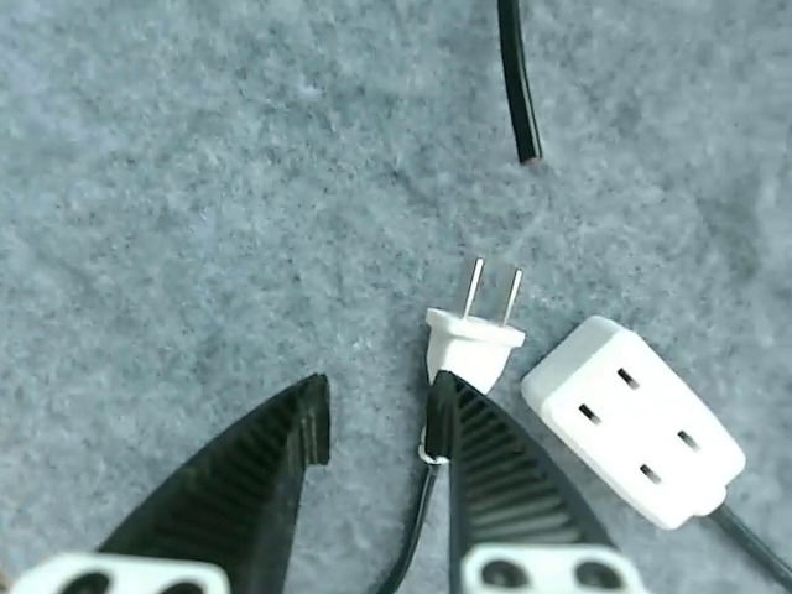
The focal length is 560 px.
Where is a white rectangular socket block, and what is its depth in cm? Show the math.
Pixel: (630, 420)
Endpoints: (594, 469), (682, 381)
Apparent span = sqrt((682 - 594)**2 + (469 - 381)**2) = 124 px
Actual span ~ 3.1 cm
Depth = focal length * actual span / apparent span = 560 * 3.1 / 124 = 14.0 cm
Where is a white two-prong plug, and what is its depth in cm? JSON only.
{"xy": [473, 338], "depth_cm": 14.7}
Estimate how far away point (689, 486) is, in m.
0.141
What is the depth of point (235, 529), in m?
0.084
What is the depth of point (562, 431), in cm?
14.2
